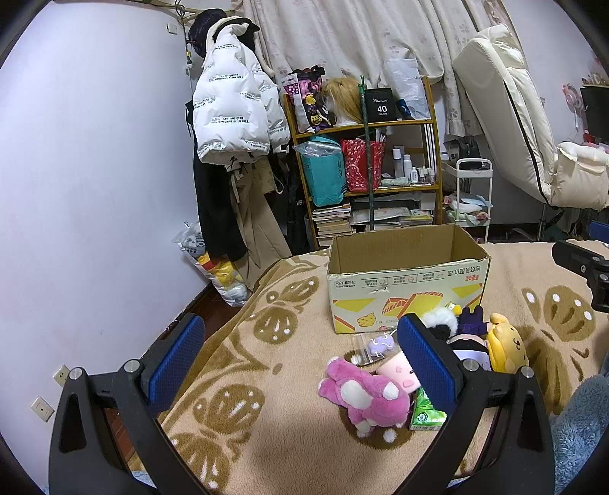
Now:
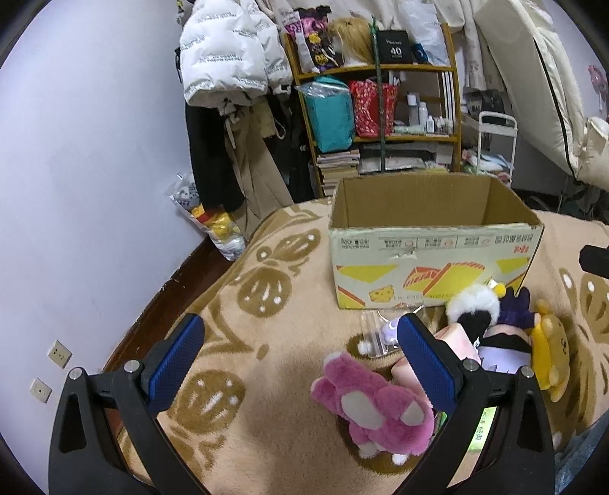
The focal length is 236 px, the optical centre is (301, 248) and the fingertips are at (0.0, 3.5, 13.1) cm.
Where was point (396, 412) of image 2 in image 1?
[379, 391]
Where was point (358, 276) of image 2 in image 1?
[348, 307]
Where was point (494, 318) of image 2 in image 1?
[453, 330]
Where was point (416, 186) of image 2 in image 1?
[393, 239]
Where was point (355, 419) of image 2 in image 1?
[351, 403]
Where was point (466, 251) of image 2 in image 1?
[426, 284]
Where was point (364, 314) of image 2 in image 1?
[354, 336]
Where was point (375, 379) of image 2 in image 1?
[363, 372]
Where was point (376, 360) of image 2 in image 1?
[365, 367]
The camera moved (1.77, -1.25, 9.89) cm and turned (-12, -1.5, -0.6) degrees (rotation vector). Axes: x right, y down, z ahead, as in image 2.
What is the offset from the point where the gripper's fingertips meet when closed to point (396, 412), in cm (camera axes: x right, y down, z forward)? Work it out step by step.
Same point in image 1: (379, 391)
Lens distortion: too large to triangulate
Depth by eye ≈ 12.5 cm
Right of the camera ≈ 6.6 cm
Down from the camera ≈ 11.5 cm
From the fingertips = (right, down, depth) − fingertips = (6.6, 11.5, 12.5) − (0.0, 3.5, 13.1) = (6.6, 8.0, -0.6) cm
Between the fingers? no
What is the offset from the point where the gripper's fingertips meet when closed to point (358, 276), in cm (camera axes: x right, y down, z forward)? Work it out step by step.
Same point in image 1: (348, 307)
Lens distortion: too large to triangulate
Depth by eye ≈ 23.7 cm
Right of the camera ≈ 5.9 cm
Down from the camera ≈ 2.9 cm
From the fingertips = (right, down, depth) − fingertips = (5.9, 2.9, 23.7) − (0.0, 3.5, 13.1) = (5.9, -0.6, 10.6) cm
Between the fingers? no
